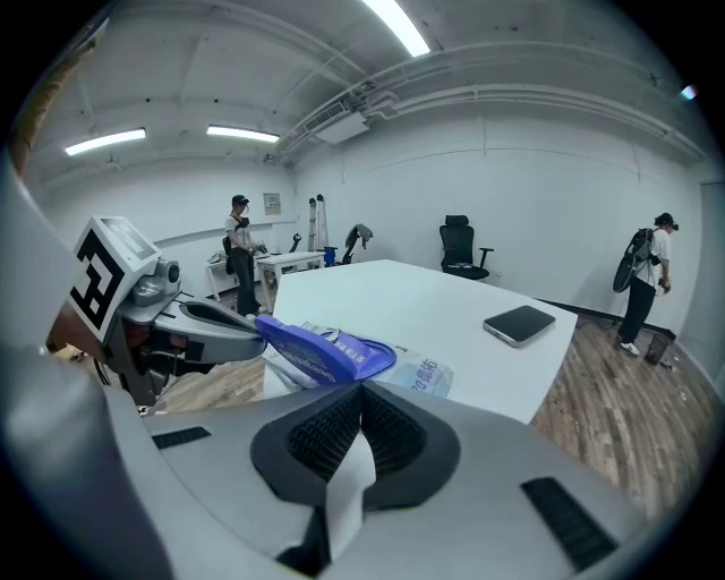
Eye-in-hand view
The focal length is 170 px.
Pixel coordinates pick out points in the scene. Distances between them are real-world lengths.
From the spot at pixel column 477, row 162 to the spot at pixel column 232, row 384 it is 11.9 ft.
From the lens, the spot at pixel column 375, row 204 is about 9.3 ft away.
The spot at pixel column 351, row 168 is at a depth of 9.4 ft.
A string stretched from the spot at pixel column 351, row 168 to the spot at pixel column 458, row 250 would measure 8.2 ft.
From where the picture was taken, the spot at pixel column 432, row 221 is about 7.9 ft away.
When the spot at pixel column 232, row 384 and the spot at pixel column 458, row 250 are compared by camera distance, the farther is the spot at pixel column 458, row 250.
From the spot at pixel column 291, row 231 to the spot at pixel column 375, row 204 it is 8.0 ft.
